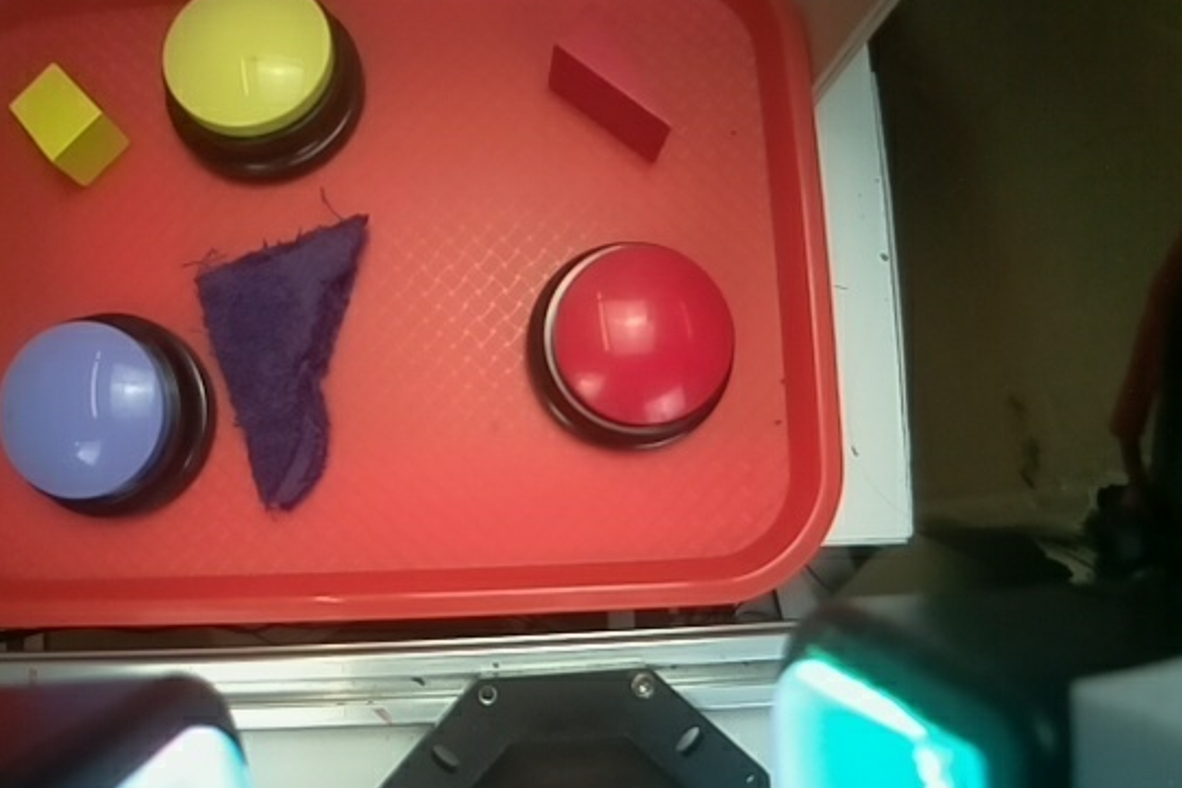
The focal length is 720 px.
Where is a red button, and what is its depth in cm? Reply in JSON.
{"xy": [638, 340], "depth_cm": 28.2}
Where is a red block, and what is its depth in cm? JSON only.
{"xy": [610, 101], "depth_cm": 30.2}
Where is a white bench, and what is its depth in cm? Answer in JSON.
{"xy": [863, 260], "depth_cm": 32.8}
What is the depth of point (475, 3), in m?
0.326
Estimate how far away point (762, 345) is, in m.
0.319
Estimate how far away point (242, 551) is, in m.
0.308
